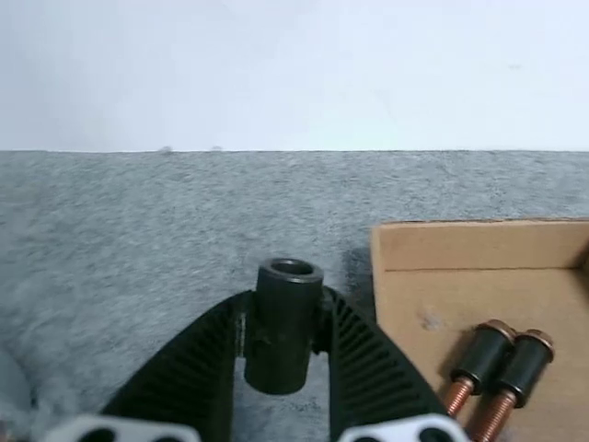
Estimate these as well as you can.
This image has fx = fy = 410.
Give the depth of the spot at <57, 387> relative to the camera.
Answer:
23.6 centimetres
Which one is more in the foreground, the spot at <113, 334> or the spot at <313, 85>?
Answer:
the spot at <113, 334>
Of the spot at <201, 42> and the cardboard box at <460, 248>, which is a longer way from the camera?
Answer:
the spot at <201, 42>
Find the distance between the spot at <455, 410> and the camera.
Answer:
20.4 centimetres
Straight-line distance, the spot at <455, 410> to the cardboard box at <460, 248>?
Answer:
11.1 centimetres
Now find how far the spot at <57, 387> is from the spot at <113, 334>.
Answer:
4.1 centimetres
